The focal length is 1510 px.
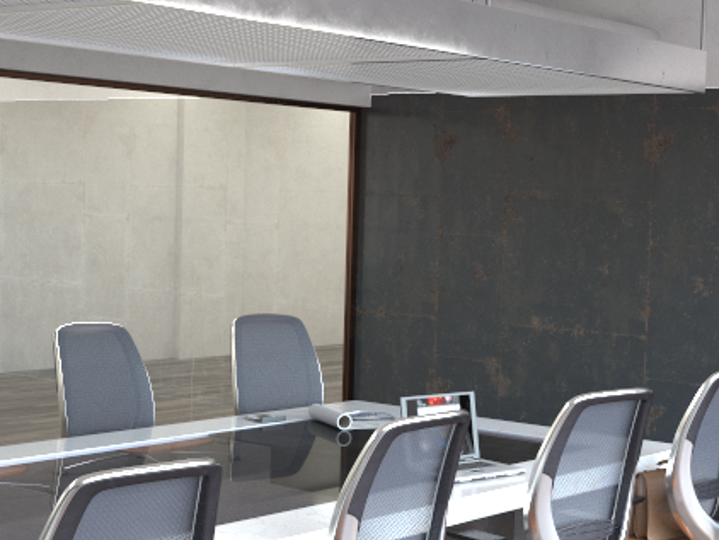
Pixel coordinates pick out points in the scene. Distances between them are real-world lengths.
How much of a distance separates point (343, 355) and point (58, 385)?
16.8 ft

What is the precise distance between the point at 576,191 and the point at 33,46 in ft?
11.9

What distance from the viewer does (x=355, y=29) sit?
16.6 ft

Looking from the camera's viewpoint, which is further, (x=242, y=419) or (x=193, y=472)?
(x=242, y=419)

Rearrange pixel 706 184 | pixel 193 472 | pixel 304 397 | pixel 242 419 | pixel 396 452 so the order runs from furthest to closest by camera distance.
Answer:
1. pixel 706 184
2. pixel 304 397
3. pixel 242 419
4. pixel 396 452
5. pixel 193 472

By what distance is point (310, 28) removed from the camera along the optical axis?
490cm

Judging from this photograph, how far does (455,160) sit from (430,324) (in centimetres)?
122

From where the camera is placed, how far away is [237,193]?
10712 mm

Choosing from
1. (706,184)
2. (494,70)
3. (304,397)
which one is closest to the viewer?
(494,70)

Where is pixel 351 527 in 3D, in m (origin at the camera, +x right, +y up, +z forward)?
(-0.02, -0.71, 4.22)

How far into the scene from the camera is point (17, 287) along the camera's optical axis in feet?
30.9

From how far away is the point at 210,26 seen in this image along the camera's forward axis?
5128 mm

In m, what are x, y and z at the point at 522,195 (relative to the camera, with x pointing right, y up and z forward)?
(1.15, 0.53, 10.59)

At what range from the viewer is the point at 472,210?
35.7 feet

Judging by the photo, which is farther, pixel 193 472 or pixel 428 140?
pixel 428 140

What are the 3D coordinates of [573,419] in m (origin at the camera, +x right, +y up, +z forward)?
(0.69, -0.48, 4.83)

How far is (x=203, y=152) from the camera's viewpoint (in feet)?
34.3

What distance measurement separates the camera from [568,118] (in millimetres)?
10318

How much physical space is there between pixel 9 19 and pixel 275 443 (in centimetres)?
203

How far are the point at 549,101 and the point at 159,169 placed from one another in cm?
268

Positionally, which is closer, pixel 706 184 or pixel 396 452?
pixel 396 452

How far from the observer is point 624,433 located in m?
5.11

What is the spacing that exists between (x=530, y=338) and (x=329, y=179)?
6.60 ft
